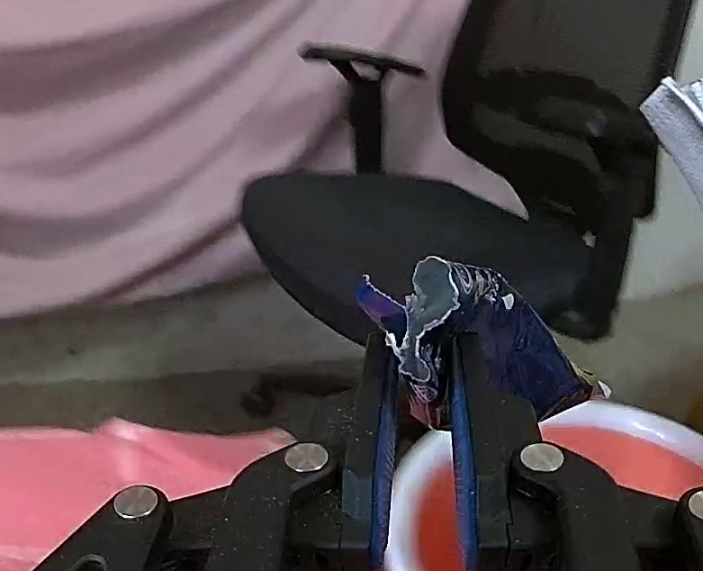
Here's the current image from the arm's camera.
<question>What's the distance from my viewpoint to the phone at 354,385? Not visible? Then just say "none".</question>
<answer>none</answer>
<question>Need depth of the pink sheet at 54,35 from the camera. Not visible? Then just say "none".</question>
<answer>approx. 75.5 cm</answer>
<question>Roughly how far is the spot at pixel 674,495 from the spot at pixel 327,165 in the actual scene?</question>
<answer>approx. 81.5 cm</answer>
